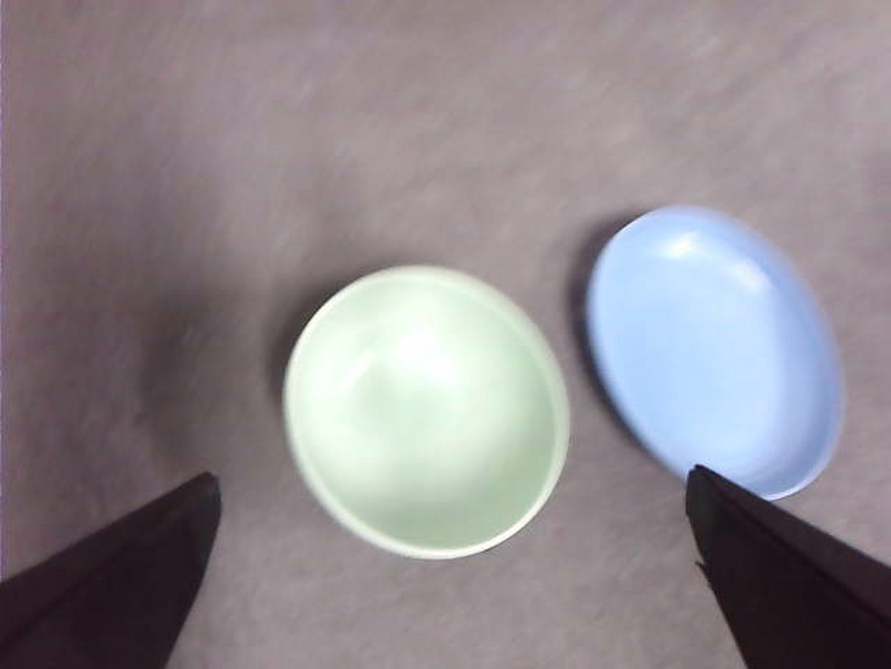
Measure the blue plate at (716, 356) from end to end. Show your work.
Actual size ≈ 19.9 cm
Endpoints: (622, 229), (811, 481)
Size in pixels = √((811 − 622)² + (481 − 229)²) = 315 px
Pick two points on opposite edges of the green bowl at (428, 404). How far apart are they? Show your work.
Actual size ≈ 13.6 cm
Endpoints: (321, 307), (531, 517)
Size in pixels = √((531 − 321)² + (517 − 307)²) = 297 px
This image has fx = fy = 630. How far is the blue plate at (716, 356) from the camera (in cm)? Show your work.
Depth = focal length × actual size / size in pixels = 630 × 19.9 / 315 = 39.8 cm
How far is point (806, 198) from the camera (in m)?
0.545
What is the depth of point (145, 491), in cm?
28.7
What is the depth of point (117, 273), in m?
0.315
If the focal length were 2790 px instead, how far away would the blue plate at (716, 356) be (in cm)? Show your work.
Depth = focal length × actual size / size in pixels = 2790 × 19.9 / 315 = 176.3 cm
